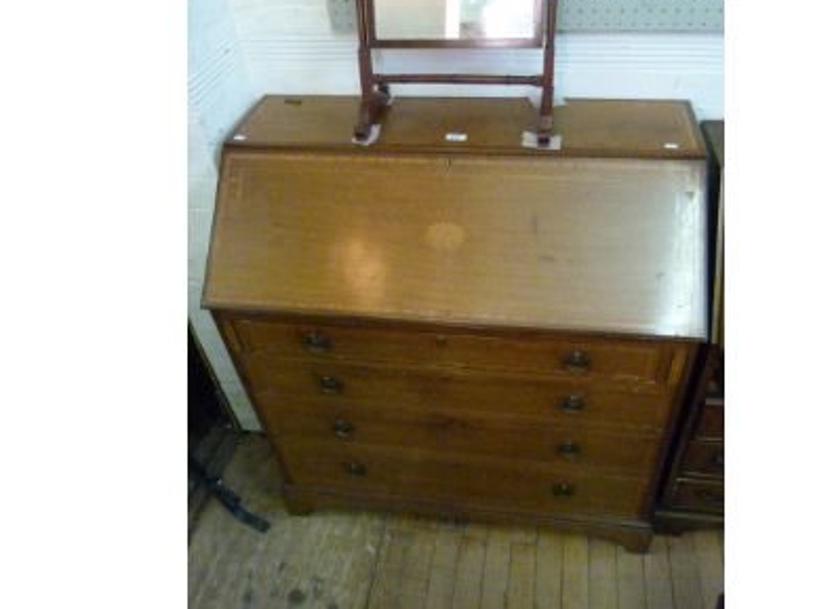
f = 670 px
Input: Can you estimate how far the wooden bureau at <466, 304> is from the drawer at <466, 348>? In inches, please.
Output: I get 4.0in.
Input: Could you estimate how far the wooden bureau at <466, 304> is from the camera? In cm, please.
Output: The depth is 120.5cm.
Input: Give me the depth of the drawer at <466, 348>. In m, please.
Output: About 1.255m.
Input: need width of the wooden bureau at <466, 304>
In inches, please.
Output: Around 37.7in, I'd say.
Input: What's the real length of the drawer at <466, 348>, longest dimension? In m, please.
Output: around 0.830m
